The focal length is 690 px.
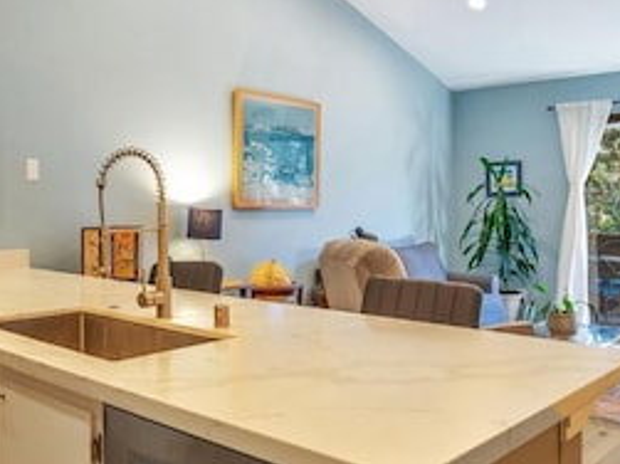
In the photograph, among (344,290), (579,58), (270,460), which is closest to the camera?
(270,460)

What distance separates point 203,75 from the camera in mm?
4579

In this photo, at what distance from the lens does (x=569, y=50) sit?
605 cm

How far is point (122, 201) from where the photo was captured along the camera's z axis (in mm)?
4037

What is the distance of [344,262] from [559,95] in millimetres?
3078

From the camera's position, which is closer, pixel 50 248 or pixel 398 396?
pixel 398 396

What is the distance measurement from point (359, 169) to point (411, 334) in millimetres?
4261

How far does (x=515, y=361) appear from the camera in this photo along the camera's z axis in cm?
160

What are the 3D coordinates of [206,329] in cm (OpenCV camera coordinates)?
(-29, 26, 185)

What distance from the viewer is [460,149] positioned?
740 cm

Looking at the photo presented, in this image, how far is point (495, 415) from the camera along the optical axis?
119cm

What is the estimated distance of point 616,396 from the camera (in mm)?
4760

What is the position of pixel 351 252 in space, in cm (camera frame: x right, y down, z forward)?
(25, 14, 493)

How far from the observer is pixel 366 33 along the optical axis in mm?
6086

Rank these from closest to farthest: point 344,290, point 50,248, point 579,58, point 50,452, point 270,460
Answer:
point 270,460 < point 50,452 < point 50,248 < point 344,290 < point 579,58

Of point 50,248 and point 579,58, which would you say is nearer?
point 50,248

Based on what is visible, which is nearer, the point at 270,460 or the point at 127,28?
the point at 270,460

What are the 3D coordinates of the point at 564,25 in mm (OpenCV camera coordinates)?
(1878, -1587, 5627)

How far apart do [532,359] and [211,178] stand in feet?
10.8

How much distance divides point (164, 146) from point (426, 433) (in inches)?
138

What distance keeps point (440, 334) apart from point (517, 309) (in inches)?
183

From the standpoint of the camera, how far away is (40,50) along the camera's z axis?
3.53m

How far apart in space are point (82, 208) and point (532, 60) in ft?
14.1
